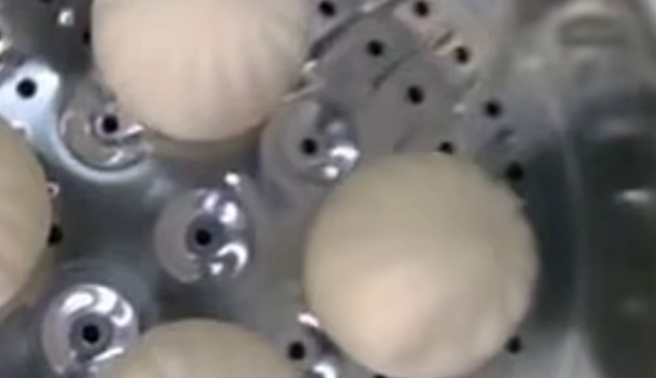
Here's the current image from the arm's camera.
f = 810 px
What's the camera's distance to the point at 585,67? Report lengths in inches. Roughly 11.0 in from the viewpoint.
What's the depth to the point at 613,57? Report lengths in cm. I'd estimate 26.2 cm.
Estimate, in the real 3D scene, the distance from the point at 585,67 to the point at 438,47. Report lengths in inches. I get 2.1 in.
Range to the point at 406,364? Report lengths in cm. About 25.6 cm.
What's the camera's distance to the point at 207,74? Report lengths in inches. 9.9 in.
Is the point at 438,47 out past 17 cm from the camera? yes
